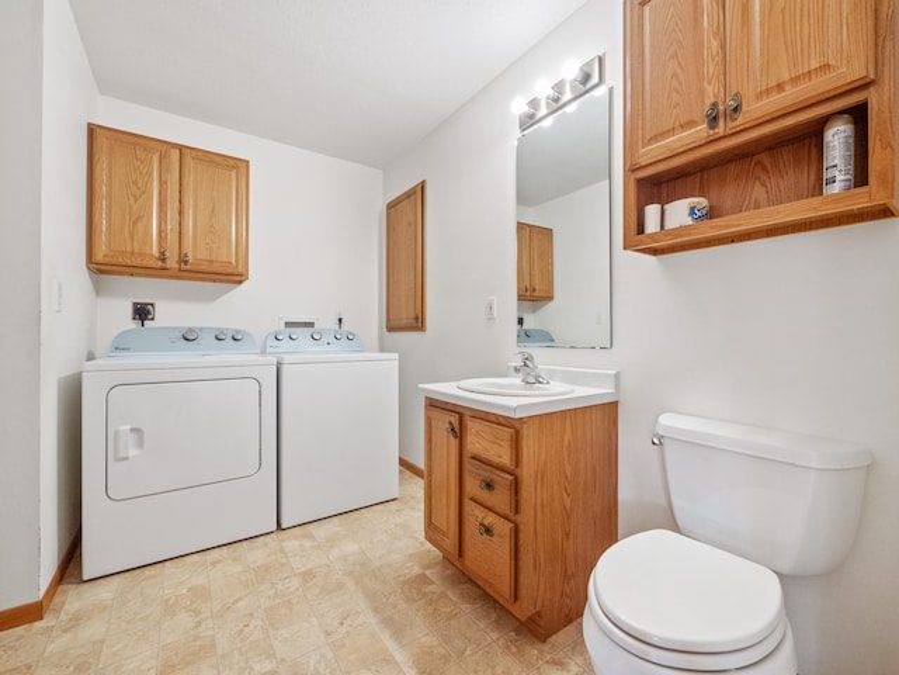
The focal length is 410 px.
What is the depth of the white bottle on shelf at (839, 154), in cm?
94.9
